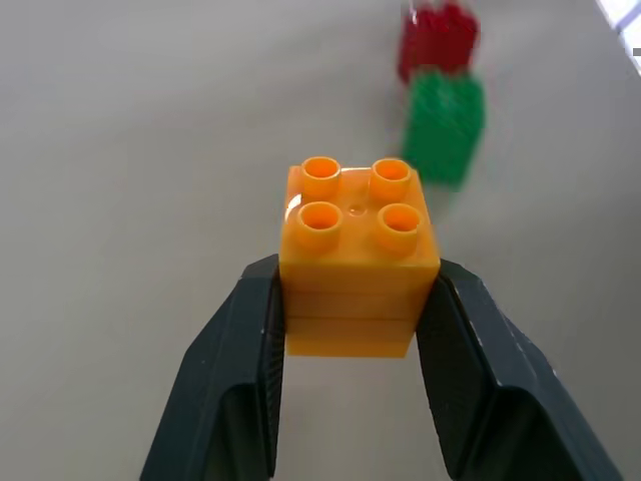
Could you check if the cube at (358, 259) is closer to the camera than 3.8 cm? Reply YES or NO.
NO
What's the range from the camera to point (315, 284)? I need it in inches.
Looks like 3.3 in.
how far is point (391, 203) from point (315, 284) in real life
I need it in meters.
0.023 m or so.
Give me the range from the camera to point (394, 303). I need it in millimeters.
It's about 86 mm away.
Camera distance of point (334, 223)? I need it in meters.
Estimated at 0.083 m.
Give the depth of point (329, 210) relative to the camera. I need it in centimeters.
Estimated at 8.3 cm.
